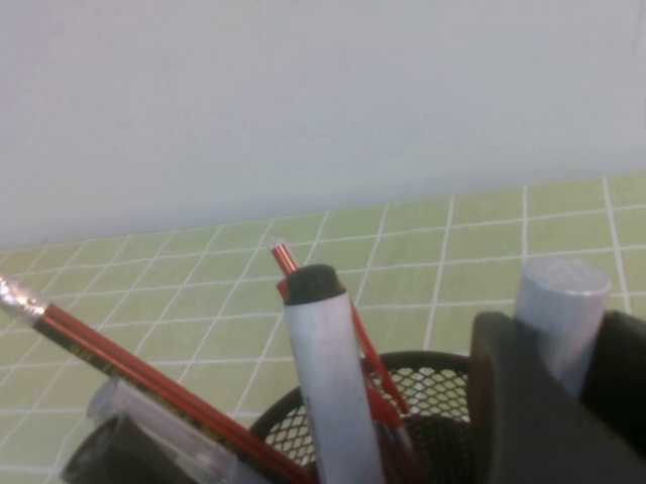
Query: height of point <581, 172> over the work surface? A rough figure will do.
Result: 0 centimeters
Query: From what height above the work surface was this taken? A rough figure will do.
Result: 23 centimeters
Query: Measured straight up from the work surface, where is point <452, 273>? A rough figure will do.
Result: 0 centimeters
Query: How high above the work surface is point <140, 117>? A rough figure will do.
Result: 10 centimeters
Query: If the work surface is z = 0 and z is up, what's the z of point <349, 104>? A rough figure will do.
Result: 8 centimeters
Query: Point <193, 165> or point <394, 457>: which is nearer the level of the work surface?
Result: point <193, 165>
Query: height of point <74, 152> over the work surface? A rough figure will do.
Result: 8 centimeters
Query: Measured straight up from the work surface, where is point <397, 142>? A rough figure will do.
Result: 5 centimeters
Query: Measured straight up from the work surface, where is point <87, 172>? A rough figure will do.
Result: 6 centimeters
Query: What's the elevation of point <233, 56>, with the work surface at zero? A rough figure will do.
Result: 13 centimeters
